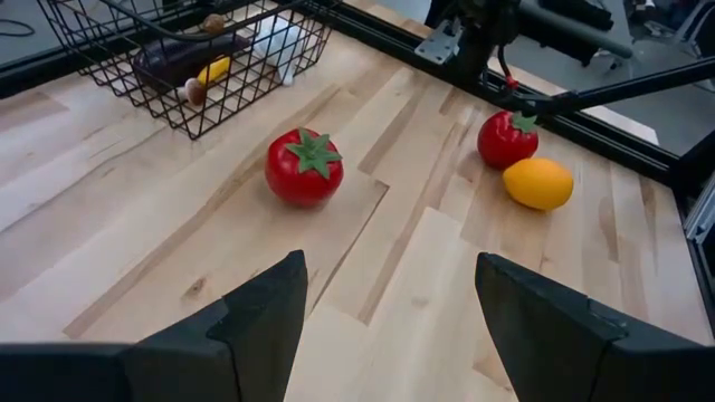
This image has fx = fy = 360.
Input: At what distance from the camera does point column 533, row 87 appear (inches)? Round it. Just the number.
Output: 25
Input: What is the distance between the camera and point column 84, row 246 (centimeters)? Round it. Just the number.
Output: 27
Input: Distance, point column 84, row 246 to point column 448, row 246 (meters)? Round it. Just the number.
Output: 0.31
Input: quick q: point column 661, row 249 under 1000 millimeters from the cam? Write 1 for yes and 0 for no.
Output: 1
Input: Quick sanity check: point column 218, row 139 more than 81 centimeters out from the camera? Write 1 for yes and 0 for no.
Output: 0
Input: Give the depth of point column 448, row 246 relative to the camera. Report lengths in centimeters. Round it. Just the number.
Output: 36
